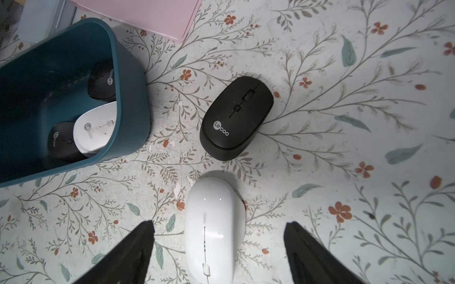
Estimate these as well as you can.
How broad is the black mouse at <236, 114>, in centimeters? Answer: 6
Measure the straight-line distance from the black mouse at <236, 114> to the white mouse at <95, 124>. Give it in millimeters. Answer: 178
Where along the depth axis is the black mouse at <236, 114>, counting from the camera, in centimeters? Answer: 17
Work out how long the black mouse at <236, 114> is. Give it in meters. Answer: 0.10
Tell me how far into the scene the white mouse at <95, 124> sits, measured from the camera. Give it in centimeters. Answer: 20
